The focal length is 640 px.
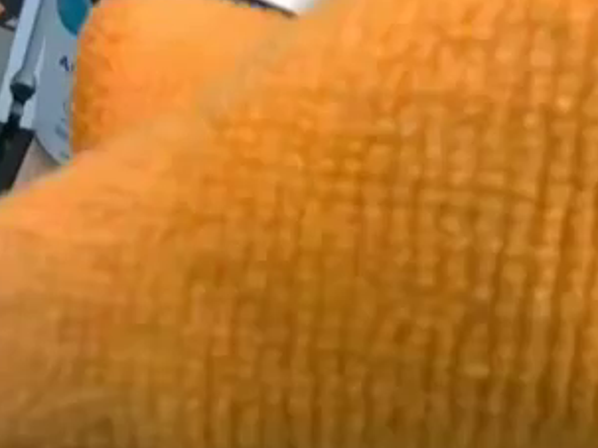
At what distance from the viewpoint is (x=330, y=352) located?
0.178ft

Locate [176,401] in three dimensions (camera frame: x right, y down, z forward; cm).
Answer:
(-1.0, 1.5, 5.6)

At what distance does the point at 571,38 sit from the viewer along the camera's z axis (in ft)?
0.16

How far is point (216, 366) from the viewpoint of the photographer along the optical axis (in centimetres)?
5.5

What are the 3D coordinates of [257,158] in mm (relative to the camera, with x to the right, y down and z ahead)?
(-3, -5, 55)

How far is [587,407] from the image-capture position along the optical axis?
0.161ft

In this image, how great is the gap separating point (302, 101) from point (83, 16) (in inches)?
10.08

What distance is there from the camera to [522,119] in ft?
0.17

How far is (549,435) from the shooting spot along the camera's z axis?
51 millimetres

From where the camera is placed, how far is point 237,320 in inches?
2.18

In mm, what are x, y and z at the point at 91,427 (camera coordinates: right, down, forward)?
(-17, 17, 57)

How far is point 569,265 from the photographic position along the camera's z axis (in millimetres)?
49

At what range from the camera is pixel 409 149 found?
52mm

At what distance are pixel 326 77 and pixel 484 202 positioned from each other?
0.055ft

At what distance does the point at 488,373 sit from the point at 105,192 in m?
0.04

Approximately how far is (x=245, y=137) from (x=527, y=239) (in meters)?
0.03
